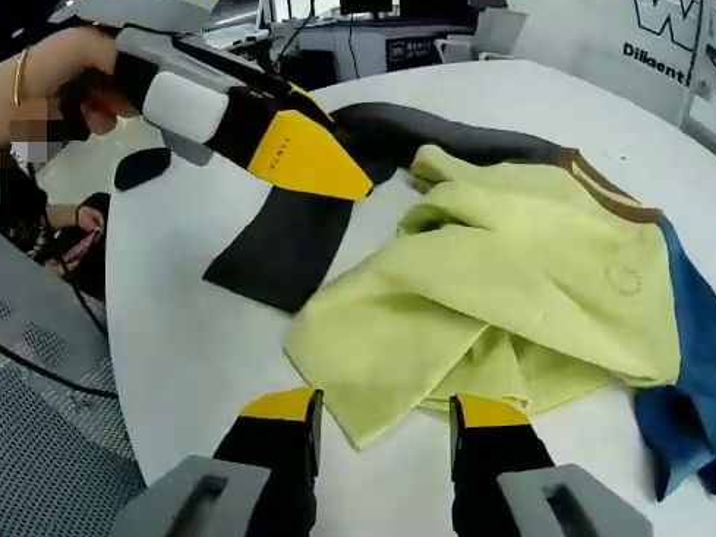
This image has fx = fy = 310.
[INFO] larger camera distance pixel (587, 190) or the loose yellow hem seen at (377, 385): Pixel (587, 190).
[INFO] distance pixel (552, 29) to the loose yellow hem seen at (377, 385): 274.2 centimeters.
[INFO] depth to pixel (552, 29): 148.1 centimeters.
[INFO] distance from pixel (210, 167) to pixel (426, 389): 33.6 centimeters.
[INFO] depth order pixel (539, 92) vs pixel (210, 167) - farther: Pixel (539, 92).
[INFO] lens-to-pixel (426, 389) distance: 14.0 centimeters.
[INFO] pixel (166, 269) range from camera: 22.0 centimeters.
